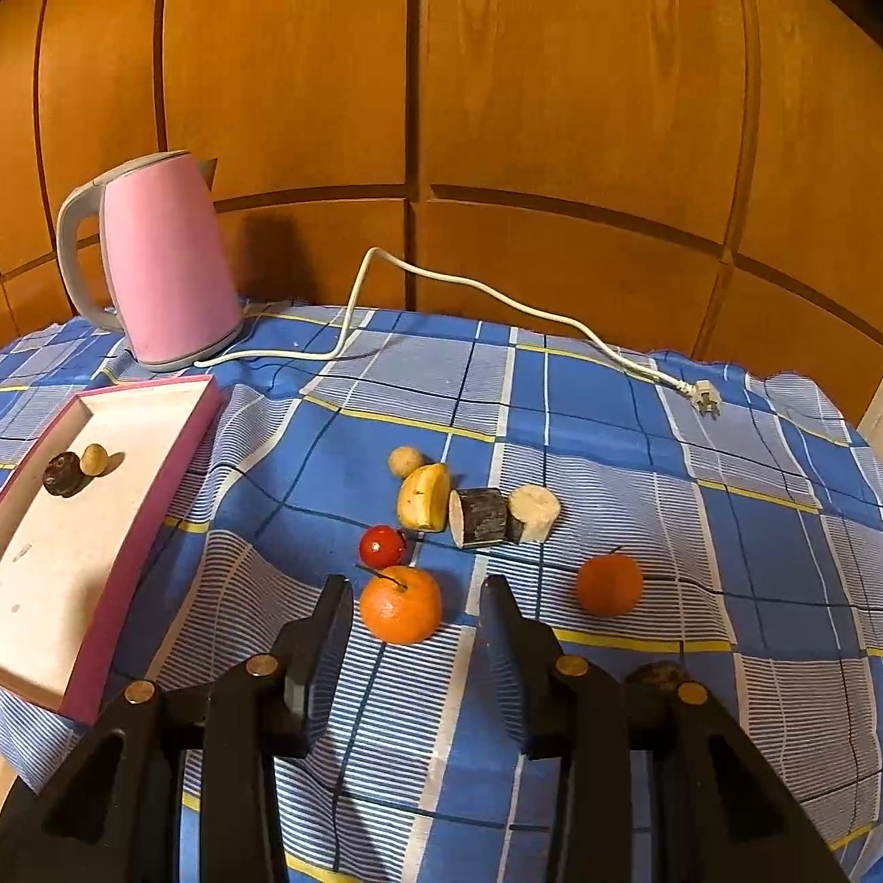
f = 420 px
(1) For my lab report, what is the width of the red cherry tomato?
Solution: approx. 1.0 inches
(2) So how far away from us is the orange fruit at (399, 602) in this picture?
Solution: approx. 7.4 inches
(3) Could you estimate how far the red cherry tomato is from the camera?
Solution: approx. 8.9 inches
